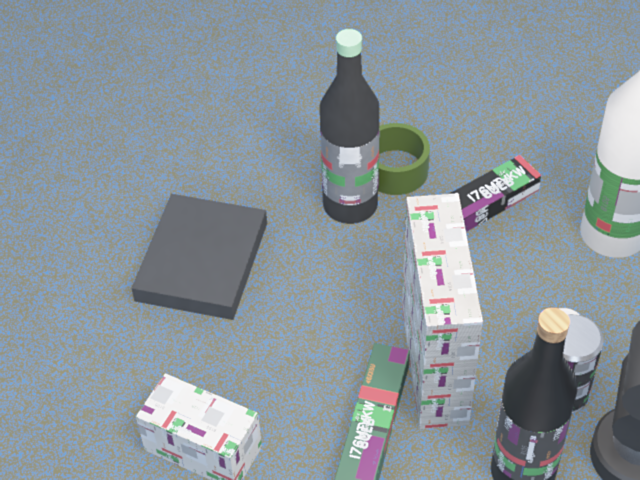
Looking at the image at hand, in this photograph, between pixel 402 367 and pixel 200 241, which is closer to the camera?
pixel 402 367

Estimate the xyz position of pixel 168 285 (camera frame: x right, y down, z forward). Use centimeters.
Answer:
(-19.4, 5.8, 161.3)

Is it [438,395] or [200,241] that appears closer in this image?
[438,395]

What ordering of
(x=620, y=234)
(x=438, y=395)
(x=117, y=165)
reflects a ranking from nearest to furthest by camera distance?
(x=438, y=395) < (x=620, y=234) < (x=117, y=165)

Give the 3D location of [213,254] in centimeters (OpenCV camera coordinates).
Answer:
(-13.9, 1.9, 164.4)

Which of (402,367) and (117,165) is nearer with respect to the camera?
(402,367)

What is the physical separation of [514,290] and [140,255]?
0.496 metres

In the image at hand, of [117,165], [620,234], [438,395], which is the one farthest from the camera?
[117,165]

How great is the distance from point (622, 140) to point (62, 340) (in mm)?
736

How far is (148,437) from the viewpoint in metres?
1.464

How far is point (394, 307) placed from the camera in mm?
1620

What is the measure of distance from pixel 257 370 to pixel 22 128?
1.817ft

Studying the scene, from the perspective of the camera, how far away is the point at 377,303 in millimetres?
1625

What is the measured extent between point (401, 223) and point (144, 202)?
1.167 feet

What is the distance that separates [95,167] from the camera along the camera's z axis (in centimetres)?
178.6

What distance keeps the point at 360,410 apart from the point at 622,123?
458mm

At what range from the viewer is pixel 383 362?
1.522 meters

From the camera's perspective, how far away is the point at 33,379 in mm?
1565

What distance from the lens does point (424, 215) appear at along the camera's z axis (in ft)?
4.706

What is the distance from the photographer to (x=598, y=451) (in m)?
1.445

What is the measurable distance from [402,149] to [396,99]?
0.104m

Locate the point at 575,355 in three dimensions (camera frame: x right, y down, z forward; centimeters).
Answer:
(28.8, 13.0, 142.2)

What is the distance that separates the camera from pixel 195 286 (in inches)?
63.44
